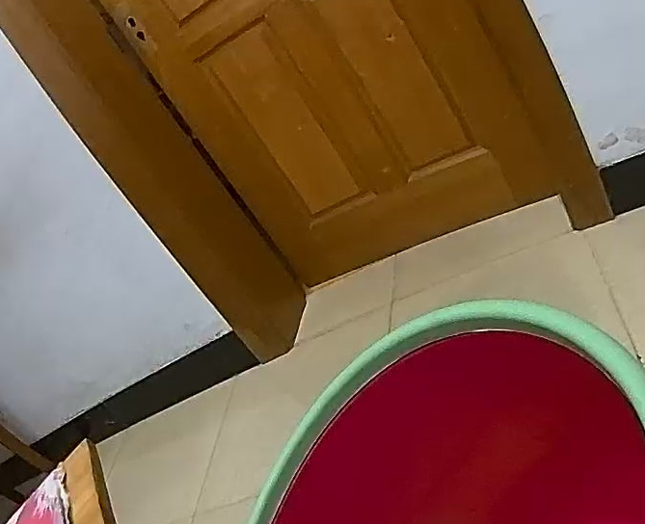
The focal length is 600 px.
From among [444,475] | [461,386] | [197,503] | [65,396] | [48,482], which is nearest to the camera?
[461,386]

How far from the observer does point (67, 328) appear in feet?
5.46

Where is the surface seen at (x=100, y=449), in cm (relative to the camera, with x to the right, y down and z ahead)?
(-76.8, 58.7, 184.1)

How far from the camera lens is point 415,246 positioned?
1640 mm

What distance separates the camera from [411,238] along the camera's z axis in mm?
1626

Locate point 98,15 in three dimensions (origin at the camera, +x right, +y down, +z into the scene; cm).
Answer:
(-60.6, -67.9, 141.5)

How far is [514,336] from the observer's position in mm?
264

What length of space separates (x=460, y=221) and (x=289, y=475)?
132.6 cm

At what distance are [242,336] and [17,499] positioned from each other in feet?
4.05

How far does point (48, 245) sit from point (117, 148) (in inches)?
14.91

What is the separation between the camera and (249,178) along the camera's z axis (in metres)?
1.64

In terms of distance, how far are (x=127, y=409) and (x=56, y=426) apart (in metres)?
0.34

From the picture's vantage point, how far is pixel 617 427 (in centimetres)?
27.6

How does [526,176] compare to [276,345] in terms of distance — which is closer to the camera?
[526,176]

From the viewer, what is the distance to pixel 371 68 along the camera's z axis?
1414 millimetres

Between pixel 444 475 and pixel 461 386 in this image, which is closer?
pixel 461 386

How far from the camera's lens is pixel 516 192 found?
1481 mm

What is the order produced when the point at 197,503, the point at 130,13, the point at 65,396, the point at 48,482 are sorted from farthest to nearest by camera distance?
the point at 65,396, the point at 130,13, the point at 197,503, the point at 48,482

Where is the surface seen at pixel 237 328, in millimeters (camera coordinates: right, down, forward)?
(-226, 172, 1568)

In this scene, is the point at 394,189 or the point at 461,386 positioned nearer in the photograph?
the point at 461,386

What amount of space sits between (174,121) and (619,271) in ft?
3.81

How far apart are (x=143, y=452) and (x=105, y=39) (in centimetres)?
116.0

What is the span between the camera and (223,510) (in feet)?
3.98
